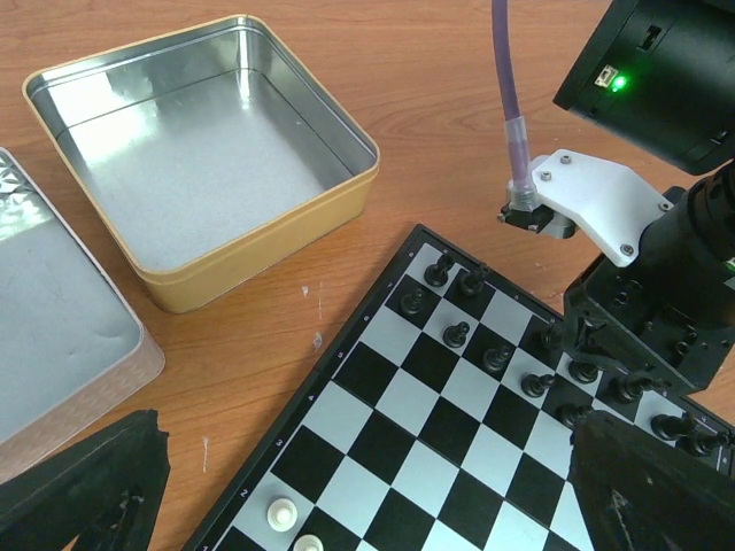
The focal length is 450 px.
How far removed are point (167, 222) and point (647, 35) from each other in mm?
300

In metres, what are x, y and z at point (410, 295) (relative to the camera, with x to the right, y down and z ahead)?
(0.032, 0.013, 0.312)

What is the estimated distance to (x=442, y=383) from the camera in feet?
0.967

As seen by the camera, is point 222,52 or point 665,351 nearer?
point 665,351

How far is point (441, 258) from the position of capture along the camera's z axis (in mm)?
308

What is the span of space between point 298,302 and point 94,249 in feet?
0.478

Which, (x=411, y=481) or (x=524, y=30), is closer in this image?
(x=411, y=481)

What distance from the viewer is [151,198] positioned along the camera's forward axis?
0.333 m

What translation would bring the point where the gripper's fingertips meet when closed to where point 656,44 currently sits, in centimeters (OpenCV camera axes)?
(8.8, -10.6, 4.1)

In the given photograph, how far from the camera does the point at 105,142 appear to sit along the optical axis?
13.58 inches

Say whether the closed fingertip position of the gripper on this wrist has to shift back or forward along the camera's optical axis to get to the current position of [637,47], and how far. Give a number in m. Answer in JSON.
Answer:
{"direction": "forward", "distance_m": 0.043}

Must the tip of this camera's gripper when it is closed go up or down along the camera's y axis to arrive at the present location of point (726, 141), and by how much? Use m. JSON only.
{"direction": "up", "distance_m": 0.078}

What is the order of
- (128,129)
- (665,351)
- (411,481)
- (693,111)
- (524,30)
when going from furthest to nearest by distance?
(524,30)
(128,129)
(411,481)
(665,351)
(693,111)

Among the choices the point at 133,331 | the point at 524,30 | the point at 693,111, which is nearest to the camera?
the point at 693,111

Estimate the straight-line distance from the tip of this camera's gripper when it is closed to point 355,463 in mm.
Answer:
184

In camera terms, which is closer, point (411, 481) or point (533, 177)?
point (533, 177)

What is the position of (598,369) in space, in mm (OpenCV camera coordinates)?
(166, 65, 314)

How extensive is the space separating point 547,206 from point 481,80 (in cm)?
29.5

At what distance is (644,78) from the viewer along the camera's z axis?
0.464ft

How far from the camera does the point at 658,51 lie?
13.6 cm

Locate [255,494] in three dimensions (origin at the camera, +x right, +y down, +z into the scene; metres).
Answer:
(-0.060, 0.120, 0.246)

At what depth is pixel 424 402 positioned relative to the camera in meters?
0.287

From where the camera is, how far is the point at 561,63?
1.686 feet

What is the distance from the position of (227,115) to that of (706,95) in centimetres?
34.0

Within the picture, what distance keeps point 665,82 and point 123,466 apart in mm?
179

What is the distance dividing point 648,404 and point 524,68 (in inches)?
14.57

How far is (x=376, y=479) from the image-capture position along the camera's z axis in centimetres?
26.1
